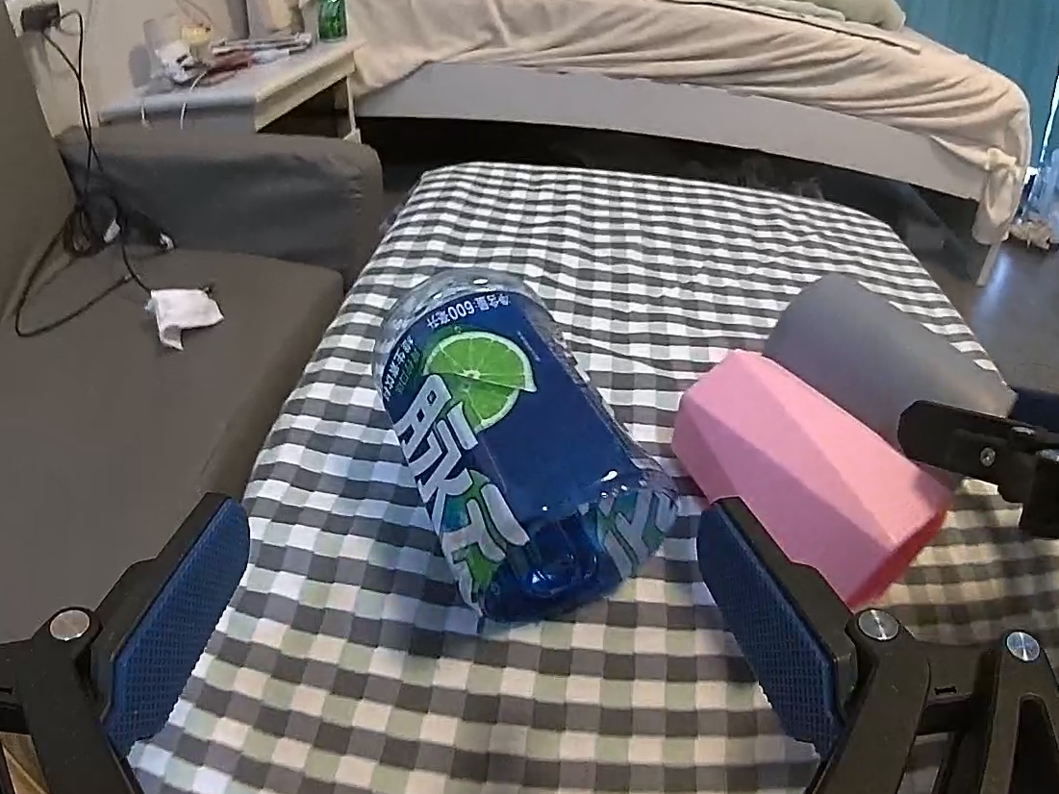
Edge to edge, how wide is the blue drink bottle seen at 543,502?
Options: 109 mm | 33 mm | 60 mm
60 mm
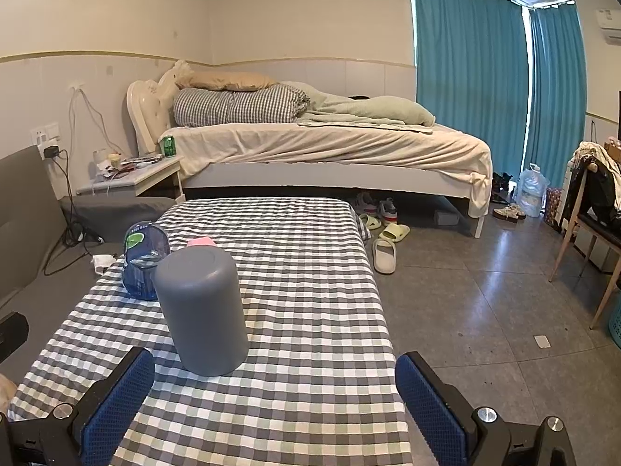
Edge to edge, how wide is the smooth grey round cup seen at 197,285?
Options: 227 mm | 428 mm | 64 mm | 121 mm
64 mm
